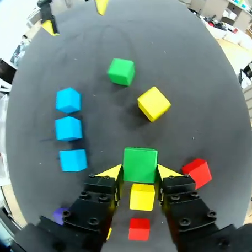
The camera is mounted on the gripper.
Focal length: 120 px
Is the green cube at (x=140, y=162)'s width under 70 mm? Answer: yes
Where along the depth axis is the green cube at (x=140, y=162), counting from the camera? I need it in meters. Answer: ~0.102 m
